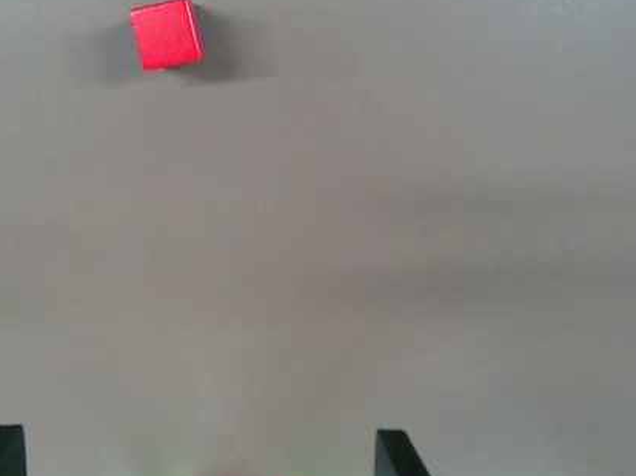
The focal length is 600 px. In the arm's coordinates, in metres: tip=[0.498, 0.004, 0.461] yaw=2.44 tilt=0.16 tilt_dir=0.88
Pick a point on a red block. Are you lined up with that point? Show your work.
Red block: pixel (167, 36)
Going straight down, the gripper lands at: (229, 163)
Offset right in the picture ≈ -0.052 m
Offset up in the picture ≈ 0.122 m
Picture right, in the arm's axes = (cos(yaw), sin(yaw)) = (cos(2.44), sin(2.44)) = (-0.764, 0.645)
Picture up, in the arm's axes = (-sin(yaw), cos(yaw)) = (-0.645, -0.764)
Move = offset right × picture right + offset up × picture up = -0.052 × (-0.764, 0.645) + 0.122 × (-0.645, -0.764) = (-0.039, -0.127) m
Target = tip + move = (0.498, 0.004) + (-0.039, -0.127) = (0.459, -0.123) m
Length of the move = √((-0.039)² + (-0.127)²) = 0.133 m
Lined up (within 0.02 m)? 0.133 ≥ 0.02, so no
